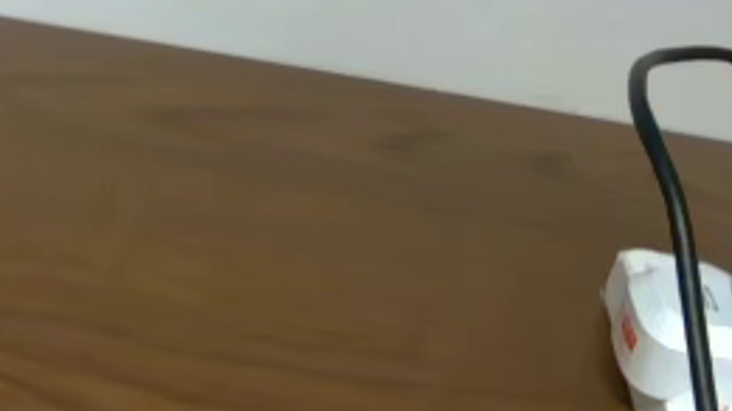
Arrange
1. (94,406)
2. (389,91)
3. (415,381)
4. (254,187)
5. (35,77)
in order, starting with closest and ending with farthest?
(94,406), (415,381), (254,187), (35,77), (389,91)

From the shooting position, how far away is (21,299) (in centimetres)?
36.8

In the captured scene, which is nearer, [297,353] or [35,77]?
[297,353]

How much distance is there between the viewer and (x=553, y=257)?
45.3 cm

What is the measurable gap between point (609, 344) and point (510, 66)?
0.858ft

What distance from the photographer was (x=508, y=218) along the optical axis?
47.9 cm

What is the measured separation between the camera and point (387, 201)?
1.570 feet

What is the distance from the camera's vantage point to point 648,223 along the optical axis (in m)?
0.499

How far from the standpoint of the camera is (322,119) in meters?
0.546

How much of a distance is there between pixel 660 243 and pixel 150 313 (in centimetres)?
26.7

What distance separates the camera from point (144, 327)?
0.366 meters

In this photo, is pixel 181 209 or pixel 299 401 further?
pixel 181 209

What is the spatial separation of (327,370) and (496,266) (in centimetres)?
11.7

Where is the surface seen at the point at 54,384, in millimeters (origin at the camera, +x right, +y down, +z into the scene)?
(-114, 66, 332)

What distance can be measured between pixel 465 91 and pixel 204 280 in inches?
11.30

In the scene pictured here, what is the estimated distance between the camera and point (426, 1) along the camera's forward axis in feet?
1.951

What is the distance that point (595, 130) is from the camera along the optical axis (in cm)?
58.9

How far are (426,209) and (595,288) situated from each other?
0.094 m

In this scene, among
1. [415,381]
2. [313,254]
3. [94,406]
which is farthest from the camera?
[313,254]

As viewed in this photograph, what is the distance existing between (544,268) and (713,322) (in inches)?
4.64

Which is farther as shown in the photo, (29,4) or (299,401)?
(29,4)

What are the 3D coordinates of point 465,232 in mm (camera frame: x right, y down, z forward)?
(50, 13, 462)

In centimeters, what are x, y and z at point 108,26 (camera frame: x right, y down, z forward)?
(-17.5, -12.2, 61.5)
